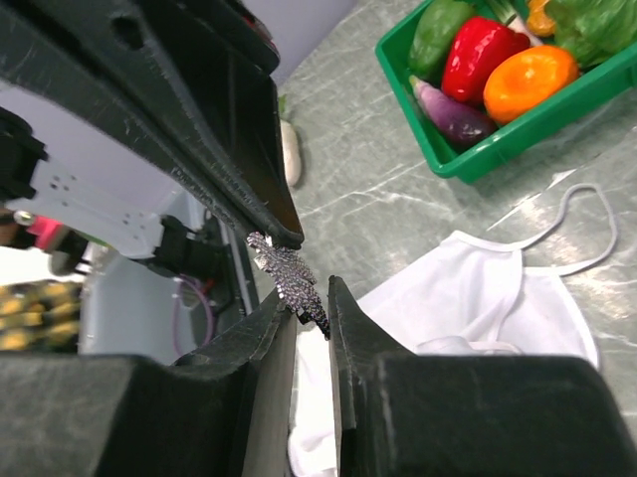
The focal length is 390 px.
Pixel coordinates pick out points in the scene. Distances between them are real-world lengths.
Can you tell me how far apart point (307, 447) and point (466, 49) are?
485mm

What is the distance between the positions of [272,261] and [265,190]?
0.03 metres

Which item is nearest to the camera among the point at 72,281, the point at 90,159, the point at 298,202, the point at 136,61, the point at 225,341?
the point at 225,341

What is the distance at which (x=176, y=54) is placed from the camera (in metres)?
0.13

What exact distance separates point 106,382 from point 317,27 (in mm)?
813

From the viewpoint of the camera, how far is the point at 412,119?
1.457ft

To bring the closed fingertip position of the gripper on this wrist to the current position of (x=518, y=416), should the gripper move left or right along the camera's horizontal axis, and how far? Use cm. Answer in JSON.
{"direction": "right", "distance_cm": 2.0}

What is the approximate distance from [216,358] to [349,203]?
1.585 ft

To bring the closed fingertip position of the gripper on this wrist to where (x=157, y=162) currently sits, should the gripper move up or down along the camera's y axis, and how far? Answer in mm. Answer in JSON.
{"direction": "up", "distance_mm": 43}

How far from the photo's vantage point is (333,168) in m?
0.59

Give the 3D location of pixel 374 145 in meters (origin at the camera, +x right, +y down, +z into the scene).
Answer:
(0.069, -0.129, 0.554)

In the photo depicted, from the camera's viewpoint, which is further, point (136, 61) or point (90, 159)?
point (90, 159)

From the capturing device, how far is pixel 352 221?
0.54 metres

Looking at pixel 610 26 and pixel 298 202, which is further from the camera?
pixel 298 202

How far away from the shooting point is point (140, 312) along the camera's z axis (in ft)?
2.74

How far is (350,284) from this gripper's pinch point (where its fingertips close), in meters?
0.36

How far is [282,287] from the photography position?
124 mm

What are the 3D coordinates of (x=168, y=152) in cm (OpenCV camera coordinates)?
(-5.0, -2.7, 12.5)

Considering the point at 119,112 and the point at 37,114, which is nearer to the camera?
the point at 119,112

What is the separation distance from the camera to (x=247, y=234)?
13.1 centimetres

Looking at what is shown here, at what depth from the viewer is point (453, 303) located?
15.90 inches

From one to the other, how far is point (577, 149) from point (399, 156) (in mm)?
205

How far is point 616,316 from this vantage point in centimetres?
31.9

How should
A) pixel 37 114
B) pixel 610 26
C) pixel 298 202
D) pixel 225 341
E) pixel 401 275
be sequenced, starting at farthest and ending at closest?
pixel 37 114, pixel 298 202, pixel 401 275, pixel 610 26, pixel 225 341

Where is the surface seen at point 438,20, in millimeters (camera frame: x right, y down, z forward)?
(131, -252, 453)

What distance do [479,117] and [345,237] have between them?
0.729ft

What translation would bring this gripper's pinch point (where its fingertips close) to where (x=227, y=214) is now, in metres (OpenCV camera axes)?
(-0.027, -0.026, -0.019)
